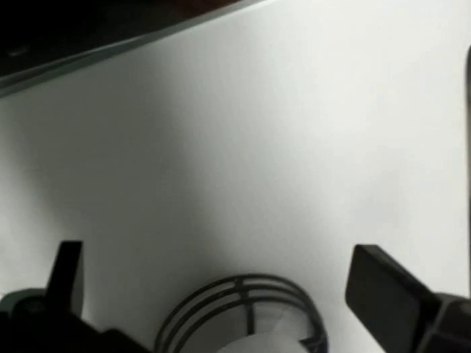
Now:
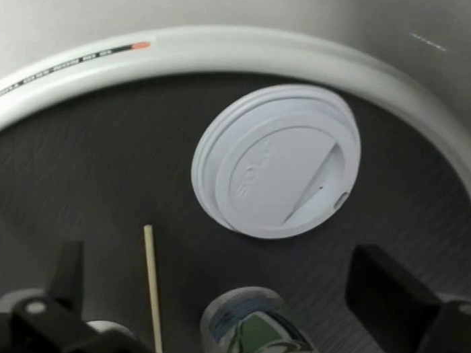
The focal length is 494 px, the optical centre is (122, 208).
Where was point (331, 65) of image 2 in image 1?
hidden
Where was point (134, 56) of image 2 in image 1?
out of view
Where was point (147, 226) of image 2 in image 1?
out of view
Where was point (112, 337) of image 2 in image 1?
on the gripper
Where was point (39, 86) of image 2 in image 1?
out of view
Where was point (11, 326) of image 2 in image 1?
on the gripper
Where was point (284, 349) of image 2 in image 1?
out of view
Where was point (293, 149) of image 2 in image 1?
out of view
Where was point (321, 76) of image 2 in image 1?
hidden
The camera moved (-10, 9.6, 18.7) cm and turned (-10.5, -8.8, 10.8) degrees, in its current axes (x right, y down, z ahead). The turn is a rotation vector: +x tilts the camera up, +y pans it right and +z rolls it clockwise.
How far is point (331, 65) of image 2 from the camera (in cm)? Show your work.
Same point in image 1: hidden, so can't triangulate
Estimated depth: about 23.4 cm
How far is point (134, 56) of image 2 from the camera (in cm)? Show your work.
Same point in image 1: out of view, so can't triangulate
Estimated depth: about 22.7 cm
